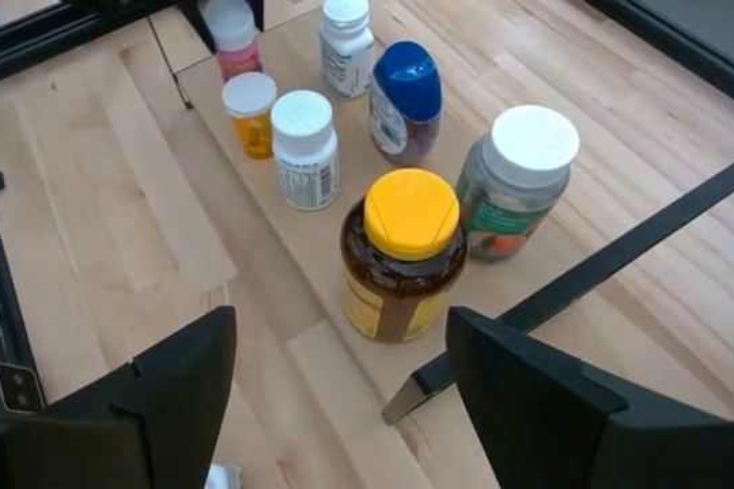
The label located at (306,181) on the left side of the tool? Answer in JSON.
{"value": true}
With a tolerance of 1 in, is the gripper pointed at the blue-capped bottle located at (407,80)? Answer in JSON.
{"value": false}
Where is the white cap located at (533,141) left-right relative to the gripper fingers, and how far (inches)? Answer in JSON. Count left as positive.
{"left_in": -4.8}
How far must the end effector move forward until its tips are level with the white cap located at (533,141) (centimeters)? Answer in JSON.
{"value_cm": 16.6}
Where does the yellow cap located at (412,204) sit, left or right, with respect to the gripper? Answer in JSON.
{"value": "right"}
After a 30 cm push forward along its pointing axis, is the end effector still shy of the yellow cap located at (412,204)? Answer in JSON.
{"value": false}
